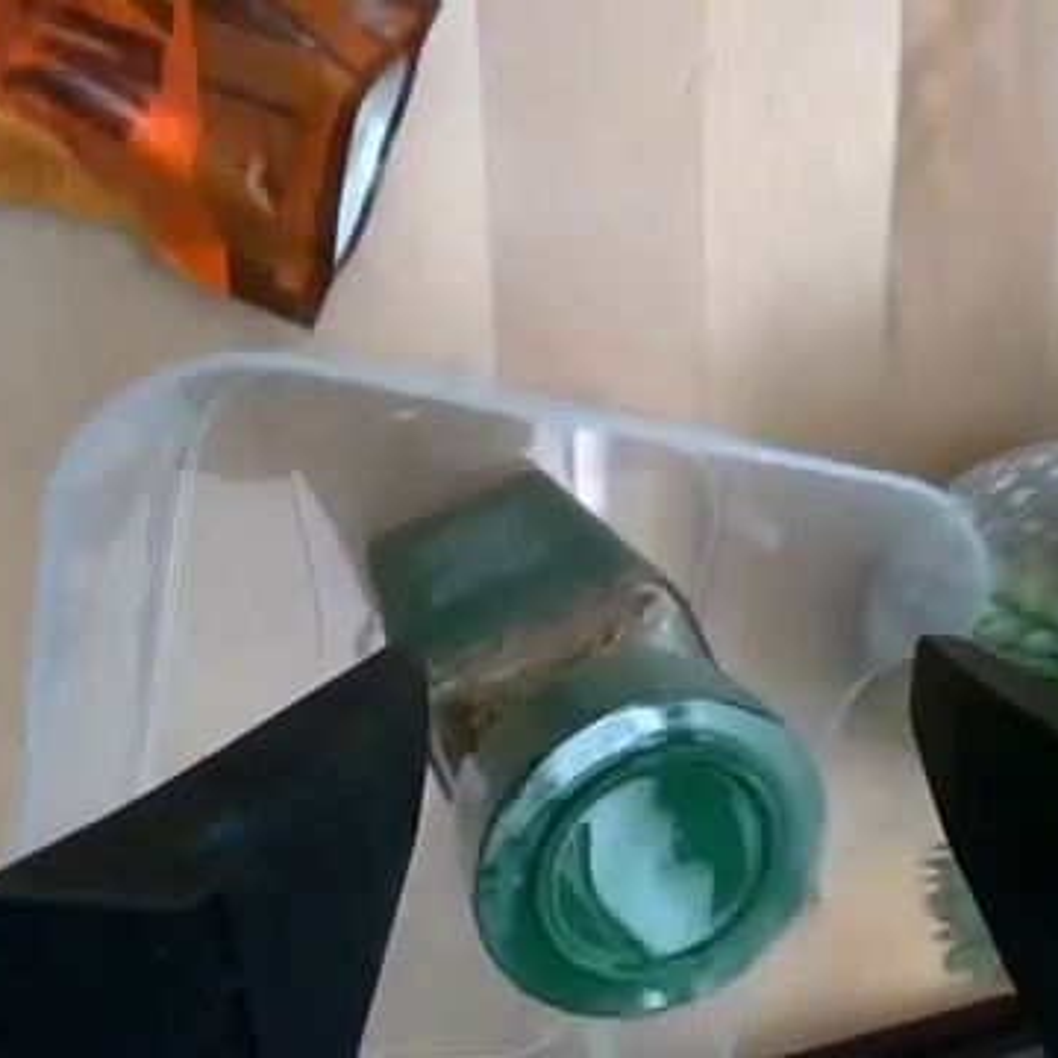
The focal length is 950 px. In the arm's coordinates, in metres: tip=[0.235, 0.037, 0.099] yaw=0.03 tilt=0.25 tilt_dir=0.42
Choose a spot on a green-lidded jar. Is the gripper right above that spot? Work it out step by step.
Green-lidded jar: pixel (615, 794)
Going straight down, the gripper lands at: (640, 659)
Error right in the picture ~ -0.006 m
Error up in the picture ~ -0.013 m
Picture right, in the arm's axes = (cos(yaw), sin(yaw)) = (cos(0.03), sin(0.03)) = (1.000, 0.030)
Picture up, in the arm's axes = (-sin(yaw), cos(yaw)) = (-0.030, 1.000)
Move = error right * picture right + error up * picture up = -0.006 * (1.000, 0.030) + (-0.013) * (-0.030, 1.000) = (-0.006, -0.013) m
Target = tip + move = (0.235, 0.037) + (-0.006, -0.013) = (0.229, 0.024) m
Distance to move = sqrt((-0.006)**2 + (-0.013)**2) = 0.014 m
Lined up (within 0.02 m)? 0.014 < 0.02, so yes
